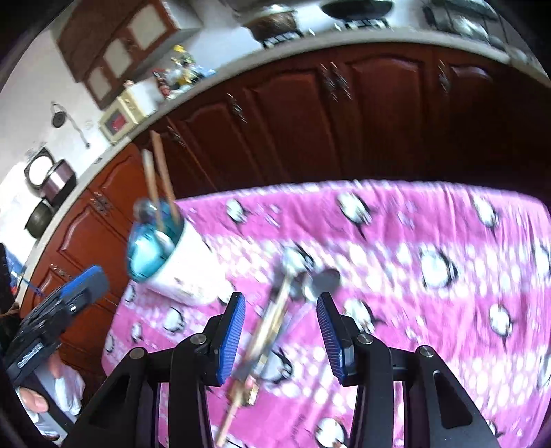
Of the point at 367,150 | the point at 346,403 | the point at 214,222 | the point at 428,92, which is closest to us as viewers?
the point at 346,403

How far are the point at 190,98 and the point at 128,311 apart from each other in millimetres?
902

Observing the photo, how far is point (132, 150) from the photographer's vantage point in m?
1.02

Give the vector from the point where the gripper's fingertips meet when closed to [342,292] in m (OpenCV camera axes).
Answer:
(0.079, 0.022, 0.119)

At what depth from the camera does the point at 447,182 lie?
0.74 m

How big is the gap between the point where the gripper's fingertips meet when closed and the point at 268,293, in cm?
16.1

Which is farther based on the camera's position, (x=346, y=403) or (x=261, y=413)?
(x=261, y=413)

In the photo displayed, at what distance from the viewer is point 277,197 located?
1.044ft

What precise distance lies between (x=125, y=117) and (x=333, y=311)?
171.7cm

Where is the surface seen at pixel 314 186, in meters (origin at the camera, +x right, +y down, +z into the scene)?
(0.054, -0.086, 0.302)

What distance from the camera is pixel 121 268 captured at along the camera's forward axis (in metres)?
1.02

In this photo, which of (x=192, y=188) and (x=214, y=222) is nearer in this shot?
(x=214, y=222)

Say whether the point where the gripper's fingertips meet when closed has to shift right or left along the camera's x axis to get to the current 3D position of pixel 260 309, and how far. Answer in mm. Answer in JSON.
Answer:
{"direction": "left", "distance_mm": 24}

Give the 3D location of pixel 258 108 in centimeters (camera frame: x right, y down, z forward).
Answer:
(-7.8, -57.0, 75.7)

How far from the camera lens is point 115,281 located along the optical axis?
978mm

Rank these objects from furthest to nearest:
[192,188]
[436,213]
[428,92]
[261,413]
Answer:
[192,188] → [428,92] → [436,213] → [261,413]

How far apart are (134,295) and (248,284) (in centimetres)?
29.7

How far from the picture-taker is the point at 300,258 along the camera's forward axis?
29.6cm

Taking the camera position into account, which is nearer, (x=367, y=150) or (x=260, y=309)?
(x=260, y=309)

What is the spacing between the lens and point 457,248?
19.3 cm

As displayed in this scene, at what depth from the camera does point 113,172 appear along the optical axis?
3.042 feet

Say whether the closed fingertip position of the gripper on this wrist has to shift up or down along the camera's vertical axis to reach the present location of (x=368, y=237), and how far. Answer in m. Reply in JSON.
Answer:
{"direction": "up", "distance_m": 0.046}

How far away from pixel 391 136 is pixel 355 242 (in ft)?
2.33

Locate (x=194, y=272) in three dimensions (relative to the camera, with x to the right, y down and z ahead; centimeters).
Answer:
(-11.2, 3.8, 27.1)

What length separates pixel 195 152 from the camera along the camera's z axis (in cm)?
102.6

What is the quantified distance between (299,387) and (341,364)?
168mm

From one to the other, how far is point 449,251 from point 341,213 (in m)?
0.15
